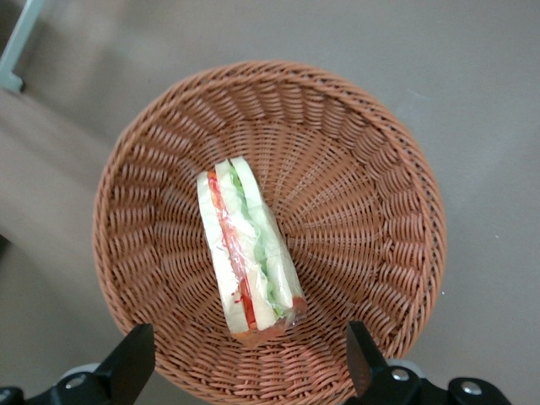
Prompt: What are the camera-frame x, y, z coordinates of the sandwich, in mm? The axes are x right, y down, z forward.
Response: (-5, 57, 201)

